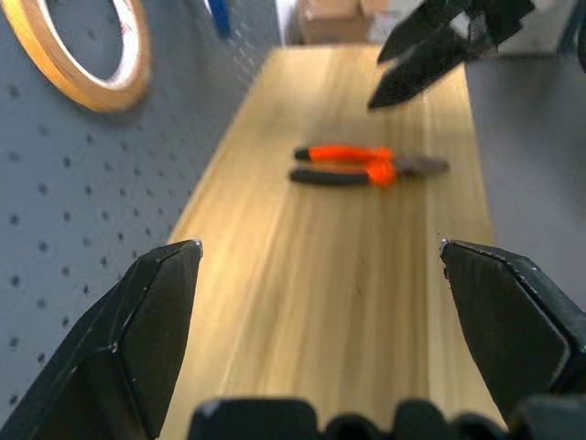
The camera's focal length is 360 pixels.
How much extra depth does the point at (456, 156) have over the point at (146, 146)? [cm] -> about 8.7 cm
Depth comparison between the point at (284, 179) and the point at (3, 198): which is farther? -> the point at (284, 179)
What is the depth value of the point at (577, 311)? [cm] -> about 6.5 cm
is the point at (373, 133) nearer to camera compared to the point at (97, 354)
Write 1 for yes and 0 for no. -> 0
